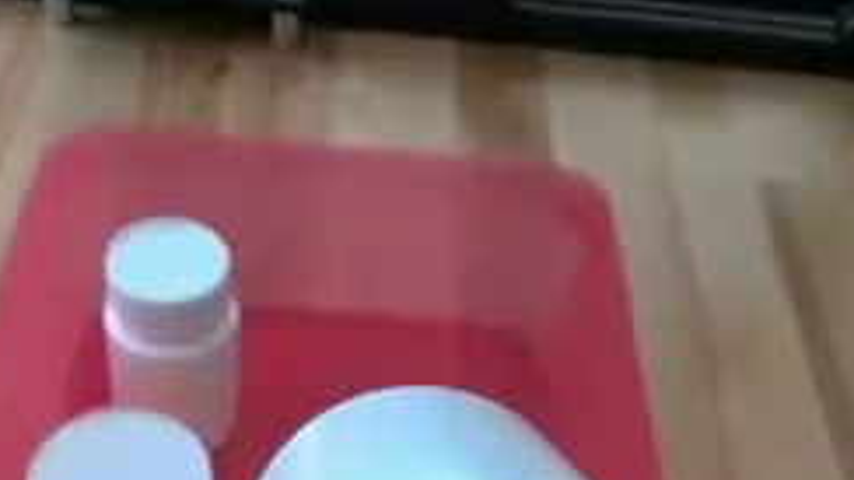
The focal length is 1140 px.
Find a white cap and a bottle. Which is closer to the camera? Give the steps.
White cap: pixel (117, 471), depth ≈ 28.3 cm
Bottle: pixel (169, 303), depth ≈ 31.9 cm
Comparison: 28.3 < 31.9
Closer: white cap
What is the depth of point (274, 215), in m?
0.393
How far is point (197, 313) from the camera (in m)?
0.324
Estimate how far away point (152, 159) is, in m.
0.376
